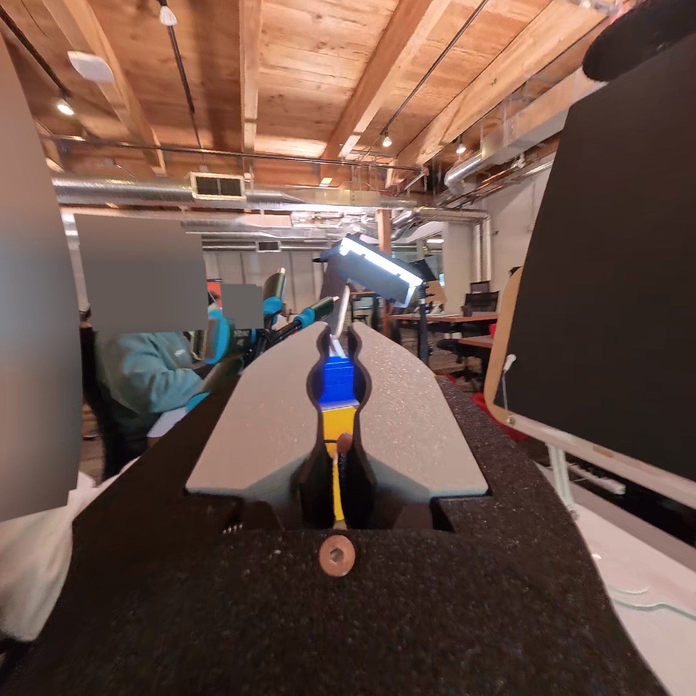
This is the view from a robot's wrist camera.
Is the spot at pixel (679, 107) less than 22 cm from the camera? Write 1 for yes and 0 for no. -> 0
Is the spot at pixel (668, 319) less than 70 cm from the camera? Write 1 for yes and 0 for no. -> 1
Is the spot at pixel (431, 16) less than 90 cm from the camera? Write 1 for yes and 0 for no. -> 0
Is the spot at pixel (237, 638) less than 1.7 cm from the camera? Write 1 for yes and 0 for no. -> 0
